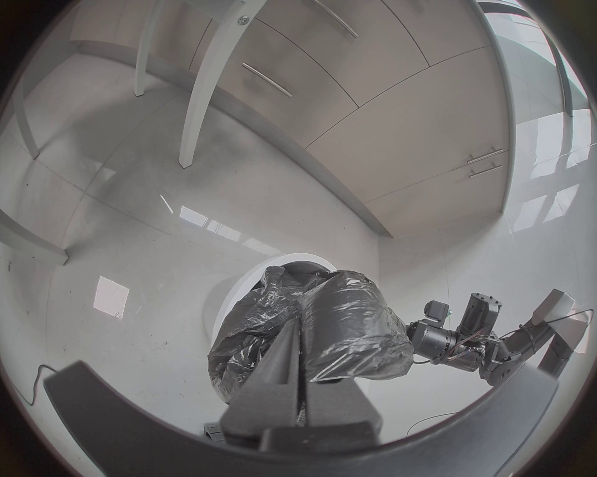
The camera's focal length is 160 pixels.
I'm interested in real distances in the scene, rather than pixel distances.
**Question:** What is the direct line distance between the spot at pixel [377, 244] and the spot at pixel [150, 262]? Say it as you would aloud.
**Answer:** One hundred eleven centimetres

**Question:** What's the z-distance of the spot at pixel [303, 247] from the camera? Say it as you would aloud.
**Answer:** Fifty-seven centimetres

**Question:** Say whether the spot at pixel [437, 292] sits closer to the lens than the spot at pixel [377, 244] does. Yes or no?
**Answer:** Yes

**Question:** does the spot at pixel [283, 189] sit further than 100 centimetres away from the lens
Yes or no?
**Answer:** No

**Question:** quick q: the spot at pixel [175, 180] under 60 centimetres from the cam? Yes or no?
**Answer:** Yes

